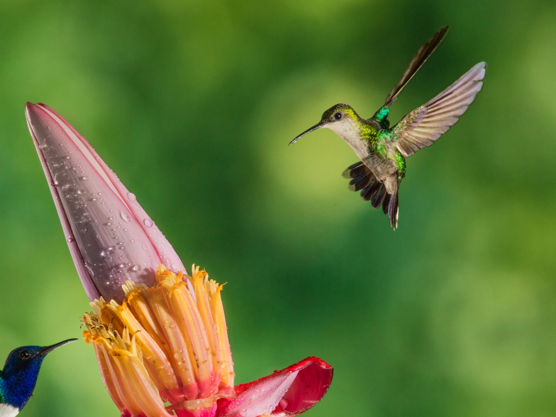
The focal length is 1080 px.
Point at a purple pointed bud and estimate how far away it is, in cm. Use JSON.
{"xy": [97, 211], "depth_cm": 53.5}
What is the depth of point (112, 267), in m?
0.541
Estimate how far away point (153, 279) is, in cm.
54.1
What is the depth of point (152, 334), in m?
0.536
